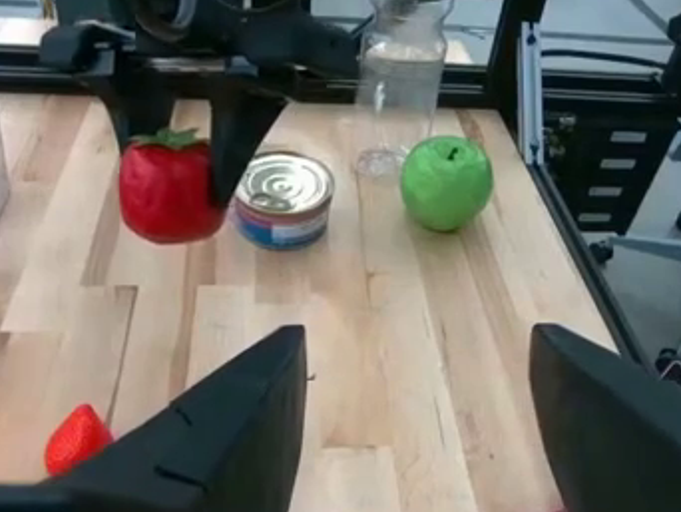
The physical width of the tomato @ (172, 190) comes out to 4.9 cm.
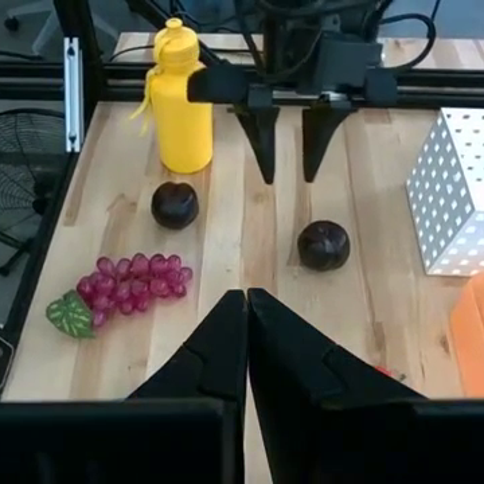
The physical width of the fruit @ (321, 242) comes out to 5.4 cm.
